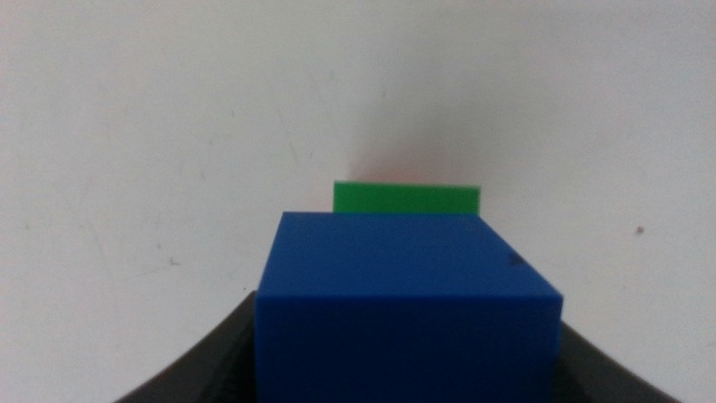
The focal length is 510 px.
* **in-plane offset from the tool axis to the small matte blue cube:** 0.1 in right, then 0.6 in up
* **estimated depth of the small matte blue cube:** 4.0 in
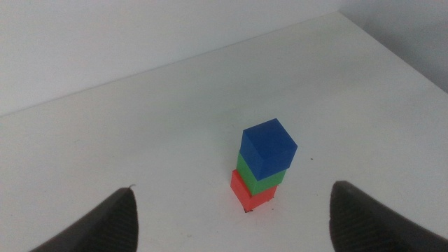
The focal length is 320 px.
* **estimated depth of the small matte blue cube near (268, 150):** 15.1 in
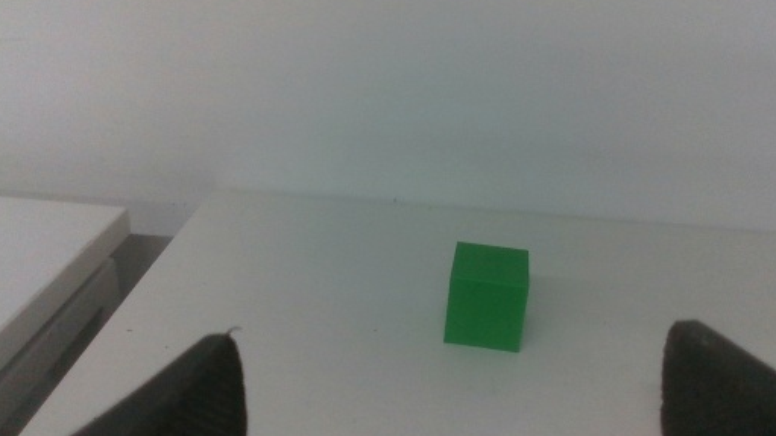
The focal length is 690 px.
* **estimated depth of the green cube:** 17.3 in
